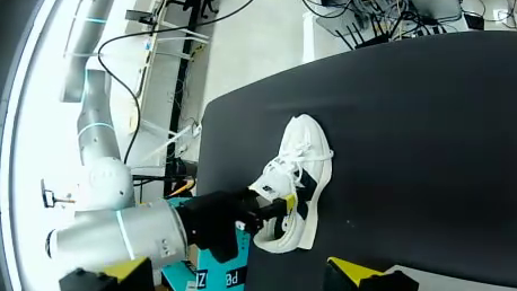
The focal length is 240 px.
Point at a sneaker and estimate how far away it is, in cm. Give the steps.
Position in the image: (299, 173)
Opposite edges: (271, 251), (307, 116)
Size in the image = √((307 − 271)² + (251 − 116)²) = 140 px
Actual size ≈ 27.7 cm
Distance = focal length × actual size ÷ size in the image = 240 × 27.7 ÷ 140 = 47.5 cm
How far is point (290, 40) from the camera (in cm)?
160.9
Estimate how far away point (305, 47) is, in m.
1.44
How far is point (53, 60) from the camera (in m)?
2.29
